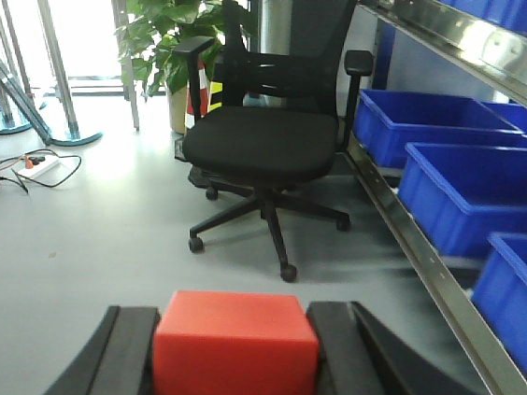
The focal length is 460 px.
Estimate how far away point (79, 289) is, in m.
1.54
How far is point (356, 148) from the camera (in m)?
1.67
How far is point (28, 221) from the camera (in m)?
1.89
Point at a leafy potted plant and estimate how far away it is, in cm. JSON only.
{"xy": [163, 22], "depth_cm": 210.4}
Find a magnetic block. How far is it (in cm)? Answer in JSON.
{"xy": [235, 354], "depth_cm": 8.9}
